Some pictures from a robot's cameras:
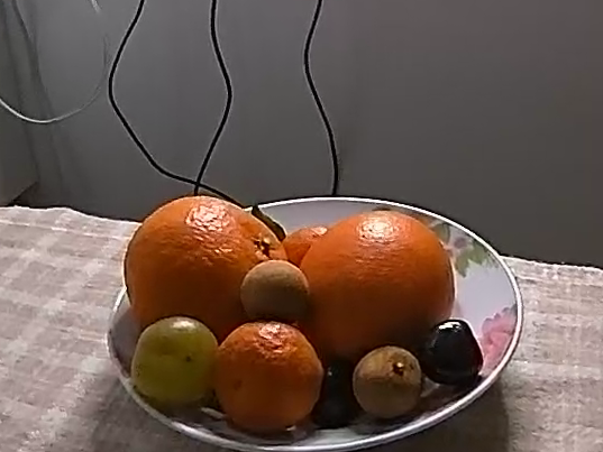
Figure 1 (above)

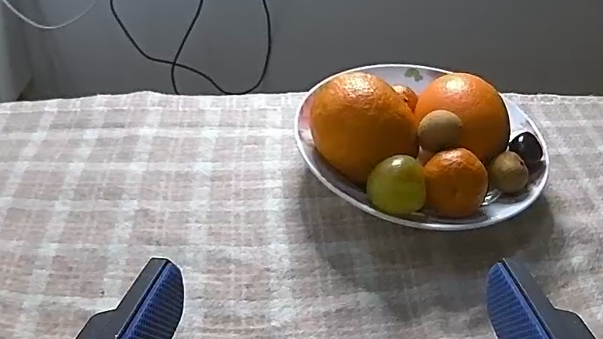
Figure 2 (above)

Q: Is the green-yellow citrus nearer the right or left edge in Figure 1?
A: Left.
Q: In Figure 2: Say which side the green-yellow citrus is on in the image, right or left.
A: Right.
